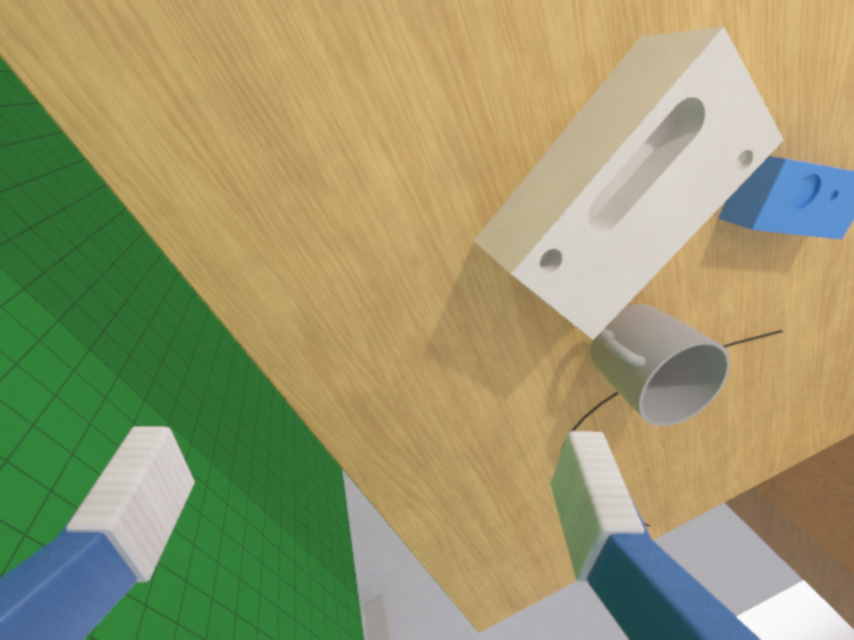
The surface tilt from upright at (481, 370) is 90 deg.
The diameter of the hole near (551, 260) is 1.8 centimetres.
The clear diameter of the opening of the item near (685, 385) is 8.7 centimetres.
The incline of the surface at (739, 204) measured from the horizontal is 90 deg.
